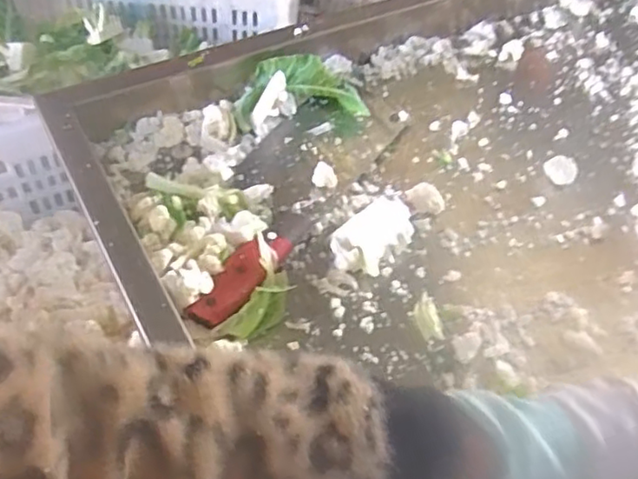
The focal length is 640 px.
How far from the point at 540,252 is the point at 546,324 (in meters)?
0.071

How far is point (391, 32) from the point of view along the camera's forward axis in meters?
0.678

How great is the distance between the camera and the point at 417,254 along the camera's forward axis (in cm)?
52.4

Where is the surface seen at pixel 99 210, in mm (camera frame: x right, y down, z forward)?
(-162, -21, 464)

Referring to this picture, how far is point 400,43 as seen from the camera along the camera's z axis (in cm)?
68.1

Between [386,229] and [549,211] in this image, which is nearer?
[386,229]

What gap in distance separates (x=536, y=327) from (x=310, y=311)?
0.567 ft

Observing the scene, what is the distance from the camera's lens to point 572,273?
0.528m

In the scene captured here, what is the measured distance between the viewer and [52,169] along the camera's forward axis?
0.836 m

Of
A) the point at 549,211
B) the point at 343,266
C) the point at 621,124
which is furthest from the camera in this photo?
the point at 621,124

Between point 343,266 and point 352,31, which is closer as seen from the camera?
point 343,266

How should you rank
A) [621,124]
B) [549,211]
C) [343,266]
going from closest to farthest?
[343,266], [549,211], [621,124]

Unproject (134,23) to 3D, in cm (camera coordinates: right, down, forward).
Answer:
(-30.9, -36.1, 104.8)

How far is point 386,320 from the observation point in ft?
1.598

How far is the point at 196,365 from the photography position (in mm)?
290

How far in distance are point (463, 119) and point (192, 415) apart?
0.450 metres

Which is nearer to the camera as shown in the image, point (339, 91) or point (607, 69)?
point (339, 91)

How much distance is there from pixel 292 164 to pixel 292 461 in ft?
1.053

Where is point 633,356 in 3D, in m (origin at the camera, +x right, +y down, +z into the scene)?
(0.234, 0.087, 0.484)

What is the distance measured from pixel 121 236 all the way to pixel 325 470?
0.793 feet

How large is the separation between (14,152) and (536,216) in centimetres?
62.6

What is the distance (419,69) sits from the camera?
0.678 m

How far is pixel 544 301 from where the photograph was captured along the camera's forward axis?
19.96 inches
